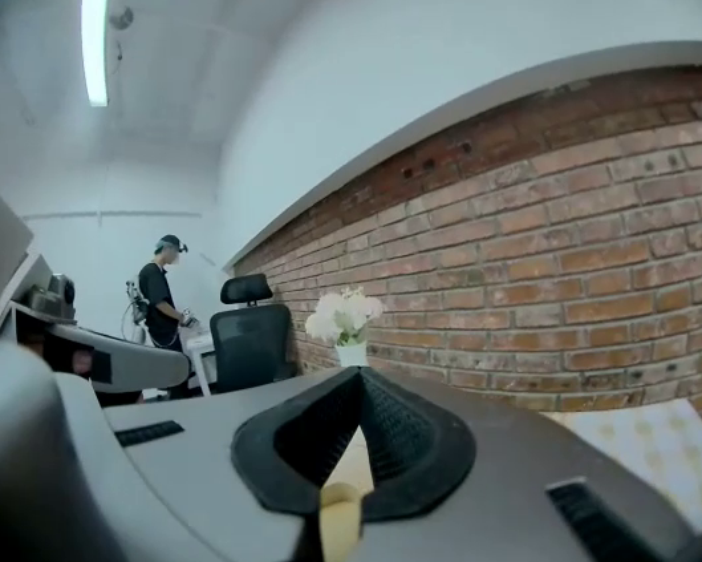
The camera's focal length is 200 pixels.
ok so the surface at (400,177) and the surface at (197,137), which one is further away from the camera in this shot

The surface at (197,137) is further.

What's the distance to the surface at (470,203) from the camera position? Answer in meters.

About 0.47 m.

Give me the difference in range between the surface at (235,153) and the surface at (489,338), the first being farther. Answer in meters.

Looks like 1.14 m.

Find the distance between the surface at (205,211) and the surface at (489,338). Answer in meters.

The distance is about 3.06 m.

